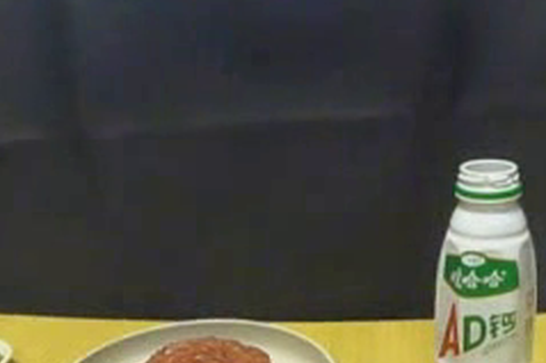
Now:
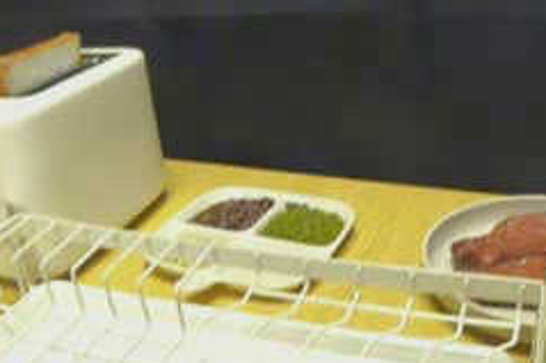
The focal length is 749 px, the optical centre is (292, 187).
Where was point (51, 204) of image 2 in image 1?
out of view
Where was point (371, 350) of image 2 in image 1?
out of view
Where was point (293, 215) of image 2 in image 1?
out of view
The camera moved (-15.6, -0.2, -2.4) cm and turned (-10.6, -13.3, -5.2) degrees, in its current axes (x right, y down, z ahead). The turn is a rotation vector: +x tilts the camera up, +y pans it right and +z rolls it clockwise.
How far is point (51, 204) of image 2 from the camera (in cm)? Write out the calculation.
Match in image 1: out of view, so can't triangulate
Depth ≈ 57.4 cm
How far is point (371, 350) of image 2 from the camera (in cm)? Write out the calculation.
Match in image 1: out of view, so can't triangulate
Depth ≈ 46.7 cm
